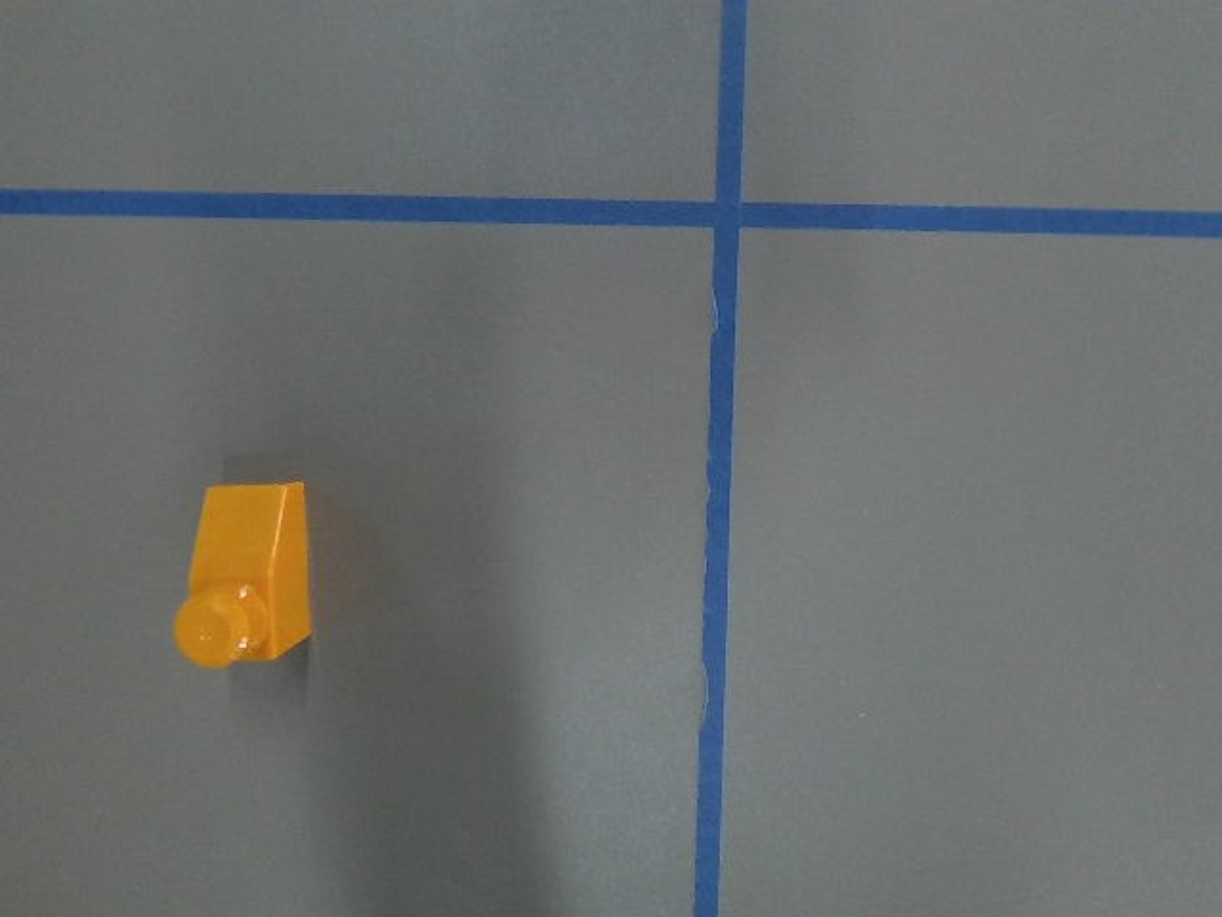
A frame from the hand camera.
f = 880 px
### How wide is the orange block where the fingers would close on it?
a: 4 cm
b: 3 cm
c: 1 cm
a

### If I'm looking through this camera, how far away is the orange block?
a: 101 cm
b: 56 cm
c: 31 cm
c

